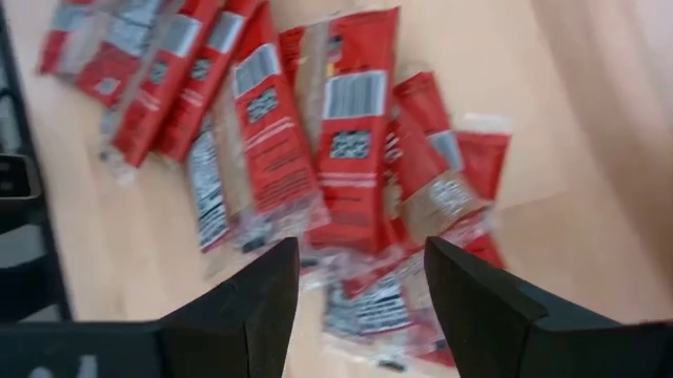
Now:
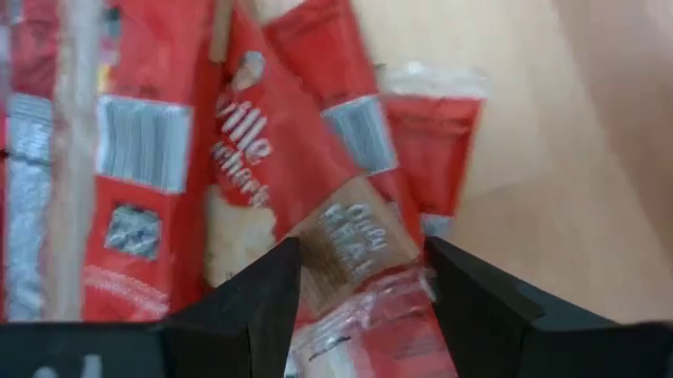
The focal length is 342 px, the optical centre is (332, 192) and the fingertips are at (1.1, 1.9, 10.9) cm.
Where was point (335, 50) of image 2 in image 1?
[430, 105]
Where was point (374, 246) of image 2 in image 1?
[462, 200]
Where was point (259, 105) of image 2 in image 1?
[394, 131]
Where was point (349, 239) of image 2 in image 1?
[447, 198]
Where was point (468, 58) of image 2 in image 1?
[502, 111]
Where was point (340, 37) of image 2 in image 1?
[432, 98]
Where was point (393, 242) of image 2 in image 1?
[473, 198]
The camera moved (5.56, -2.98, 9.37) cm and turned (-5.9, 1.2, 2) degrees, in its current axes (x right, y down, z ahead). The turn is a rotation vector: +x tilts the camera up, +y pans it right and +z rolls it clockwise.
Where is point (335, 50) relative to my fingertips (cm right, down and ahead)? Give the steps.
Match in image 1: (430, 105)
Lens distortion: small
Without the rotation = (430, 105) rotated by (5.9, -1.2, -2) degrees = (422, 64)
Disparity in x = 422 − 335 = 87 px
Pixels from centre = 422 − 332 = 90 px
Depth = (focal length × move right − pixels from centre × move ahead) / disparity = (342 × 5.56 − 90 × 9.37) / 87 = (1901.52 − 843.3) / 87 = 1058.22 / 87 = 12.2 cm
Right of the camera = (x − centre x) × depth / focal length = (335 − 332) × 12.2 / 342 = 0.1 cm
Down from the camera = (y − centre y) × depth / focal length = (50 − 192) × 12.2 / 342 = -5.1 cm
Offset = (right, down, depth) − fingertips = (0.1, -5.1, 12.2) − (1.1, 1.9, 10.9) = (-1.0, -7.0, 1.3) cm
Would the fingertips close on that exact spot? no
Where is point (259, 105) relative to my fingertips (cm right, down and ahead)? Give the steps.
Match in image 1: (394, 131)
Lens distortion: small
Without the rotation = (394, 131) rotated by (5.9, -1.2, -2) degrees = (385, 92)
Disparity in x = 385 − 259 = 126 px
Pixels from centre = 385 − 332 = 53 px
Depth = (focal length × move right − pixels from centre × move ahead) / disparity = (342 × 5.56 − 53 × 9.37) / 126 = (1901.52 − 496.61) / 126 = 1404.91 / 126 = 11.2 cm
Right of the camera = (x − centre x) × depth / focal length = (259 − 332) × 11.2 / 342 = -2.4 cm
Down from the camera = (y − centre y) × depth / focal length = (105 − 192) × 11.2 / 342 = -2.8 cm
Offset = (right, down, depth) − fingertips = (-2.4, -2.8, 11.2) − (1.1, 1.9, 10.9) = (-3.5, -4.7, 0.3) cm
Would the fingertips close on that exact spot? no
